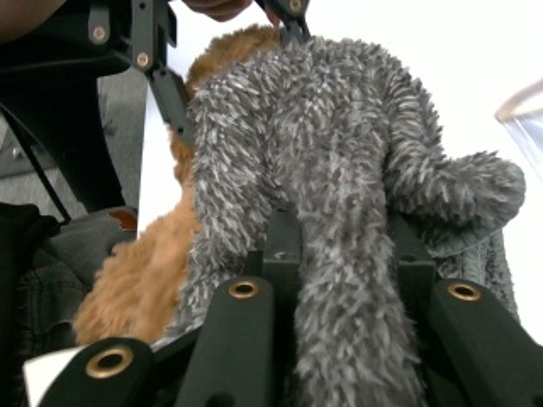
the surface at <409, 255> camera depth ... 3.0 inches
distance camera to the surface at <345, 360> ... 2.4 inches
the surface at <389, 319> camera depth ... 2.6 inches
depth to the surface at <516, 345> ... 2.1 inches
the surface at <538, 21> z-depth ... 14.0 inches
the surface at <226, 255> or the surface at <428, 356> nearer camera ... the surface at <428, 356>
